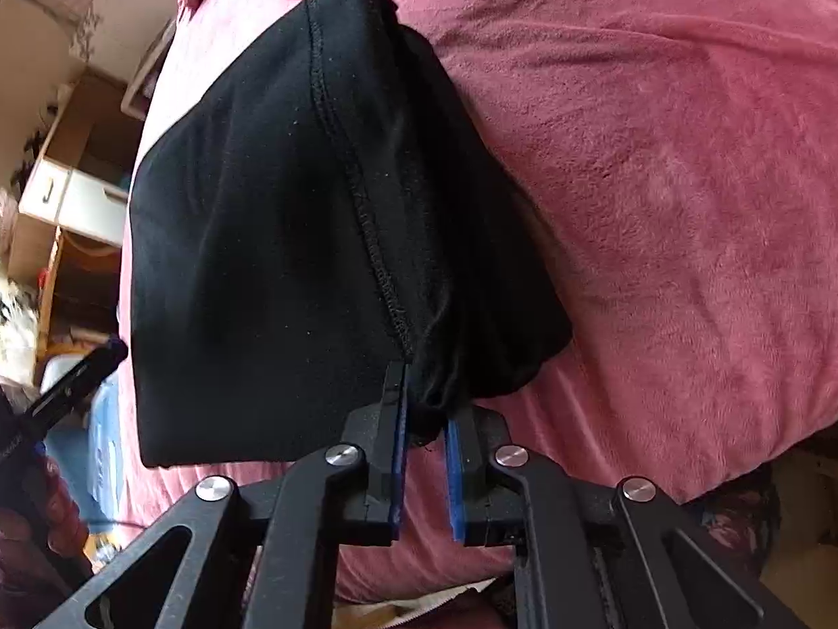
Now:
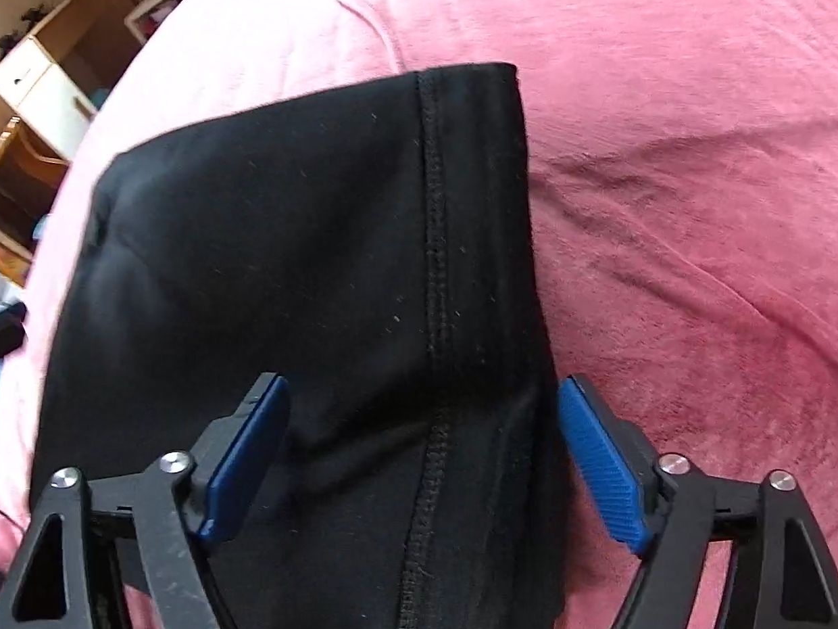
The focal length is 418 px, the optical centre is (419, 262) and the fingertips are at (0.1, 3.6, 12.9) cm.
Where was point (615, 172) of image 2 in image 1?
[508, 0]
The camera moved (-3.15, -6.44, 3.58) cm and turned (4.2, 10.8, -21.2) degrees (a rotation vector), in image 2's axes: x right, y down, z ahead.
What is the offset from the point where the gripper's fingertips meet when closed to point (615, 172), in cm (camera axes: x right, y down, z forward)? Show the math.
In image 1: (508, 0)
Lens distortion: too large to triangulate
Estimated depth ~ 17.2 cm
Right of the camera ~ 9.0 cm
Down from the camera ~ -4.1 cm
From the fingertips = (right, down, depth) - fingertips = (9.0, -4.1, 17.2) - (0.1, 3.6, 12.9) = (8.9, -7.7, 4.3) cm
Is that point where the fingertips would close? no
